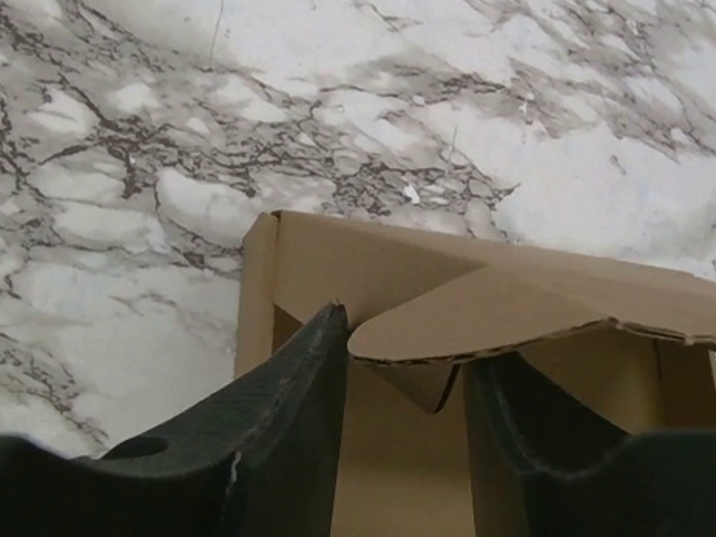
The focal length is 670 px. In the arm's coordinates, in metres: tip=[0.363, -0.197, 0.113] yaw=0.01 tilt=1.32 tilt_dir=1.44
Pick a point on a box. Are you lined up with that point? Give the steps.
Box: at (455, 298)
Going straight down, the gripper lands at: (270, 392)
Error right in the picture ≈ -0.004 m
Error up in the picture ≈ -0.005 m, after correcting for the viewing angle (in raw pixels, the point is above the landing spot)
Picture right, in the arm's axes = (cos(yaw), sin(yaw)) = (cos(0.01), sin(0.01)) = (1.000, 0.010)
Picture up, in the arm's axes = (-sin(yaw), cos(yaw)) = (-0.010, 1.000)
Move = error right × picture right + error up × picture up = -0.004 × (1.000, 0.010) + (-0.005) × (-0.010, 1.000) = (-0.004, -0.005) m
Target = tip + move = (0.363, -0.197) + (-0.004, -0.005) = (0.359, -0.202) m
Length of the move = √((-0.004)² + (-0.005)²) = 0.006 m
Lined up (within 0.02 m)? 0.006 < 0.02, so yes
